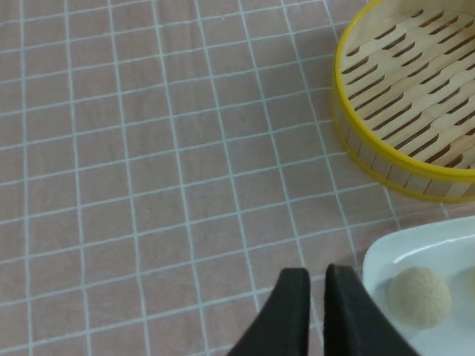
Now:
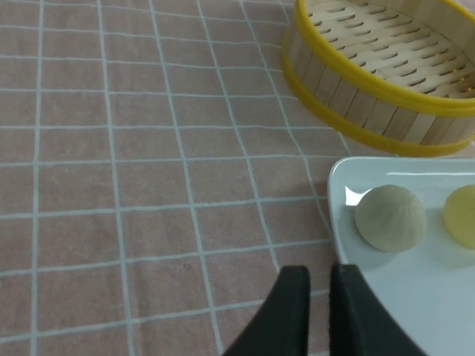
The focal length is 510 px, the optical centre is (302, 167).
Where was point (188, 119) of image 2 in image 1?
[248, 200]
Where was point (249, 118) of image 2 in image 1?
[301, 187]
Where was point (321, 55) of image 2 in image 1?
[357, 133]
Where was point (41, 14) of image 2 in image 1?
[120, 107]
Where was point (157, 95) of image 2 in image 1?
[221, 180]
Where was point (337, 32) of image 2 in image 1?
[384, 67]
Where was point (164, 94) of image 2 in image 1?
[227, 177]
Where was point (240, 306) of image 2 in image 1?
out of view
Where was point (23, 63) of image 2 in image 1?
[115, 168]
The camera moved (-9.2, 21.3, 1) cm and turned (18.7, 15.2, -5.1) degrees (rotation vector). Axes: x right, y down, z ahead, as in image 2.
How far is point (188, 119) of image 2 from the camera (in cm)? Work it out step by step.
Same point in image 1: (248, 200)
Lens distortion: small
Without the rotation = (248, 200) rotated by (-18.7, -15.2, 5.1) degrees = (80, 374)
Parallax in y = 374 - 119 = 255 px
Pixels from centre = 374 - 167 = 207 px
Depth = (focal length * move down - pixels from centre * move ahead) / parallax = (510 * 21.3 - 207 * 1) / 255 = (10863 - 207) / 255 = 10656 / 255 = 41.8 cm
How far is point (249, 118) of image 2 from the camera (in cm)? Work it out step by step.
Same point in image 1: (301, 187)
Lens distortion: small
Without the rotation = (301, 187) rotated by (-18.7, -15.2, 5.1) degrees = (146, 361)
Parallax in y = 361 - 118 = 243 px
Pixels from centre = 361 - 167 = 194 px
Depth = (focal length * move down - pixels from centre * move ahead) / parallax = (510 * 21.3 - 194 * 1) / 243 = (10863 - 194) / 243 = 10669 / 243 = 43.9 cm
